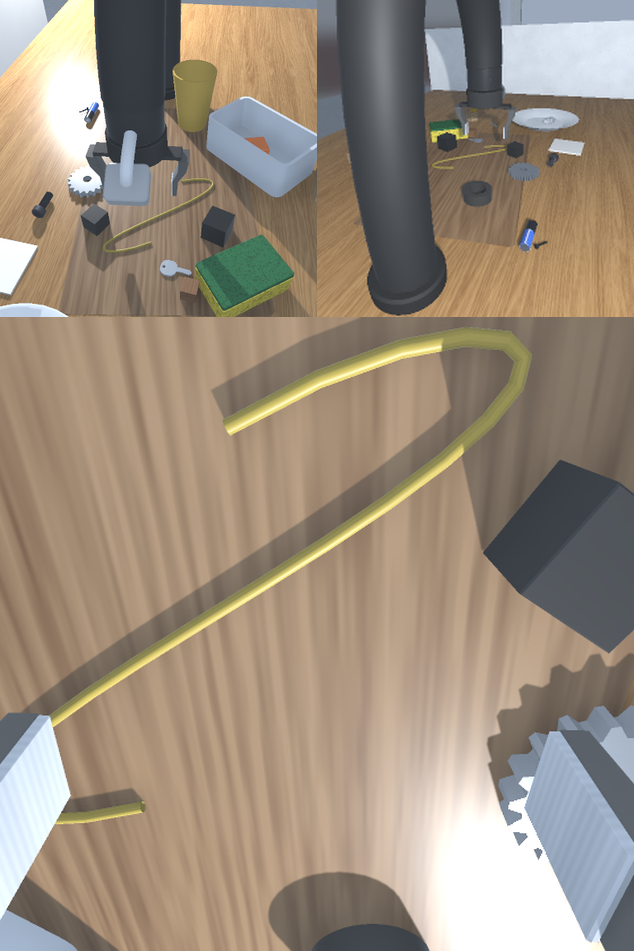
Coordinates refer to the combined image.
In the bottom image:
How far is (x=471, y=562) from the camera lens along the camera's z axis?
0.127 metres

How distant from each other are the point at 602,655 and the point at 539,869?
0.295ft

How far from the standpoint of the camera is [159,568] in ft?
0.421

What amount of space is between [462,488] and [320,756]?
0.089 m

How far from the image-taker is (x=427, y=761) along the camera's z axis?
158 millimetres

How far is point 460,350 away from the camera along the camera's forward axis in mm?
105

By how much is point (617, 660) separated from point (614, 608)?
45mm

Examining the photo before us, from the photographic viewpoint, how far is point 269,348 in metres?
0.105

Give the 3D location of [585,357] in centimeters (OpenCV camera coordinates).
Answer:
(5.7, -5.8, 10.6)

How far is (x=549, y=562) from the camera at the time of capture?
0.099m

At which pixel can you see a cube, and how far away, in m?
(574,552), 0.098 m

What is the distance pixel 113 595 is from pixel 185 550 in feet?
0.078

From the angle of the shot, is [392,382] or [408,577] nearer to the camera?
[392,382]

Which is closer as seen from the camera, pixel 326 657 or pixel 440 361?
pixel 440 361

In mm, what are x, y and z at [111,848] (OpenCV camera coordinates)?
(-73, 76, 177)

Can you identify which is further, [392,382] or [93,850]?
[93,850]

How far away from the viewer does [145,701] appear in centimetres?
14.8

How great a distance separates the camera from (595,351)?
105 millimetres
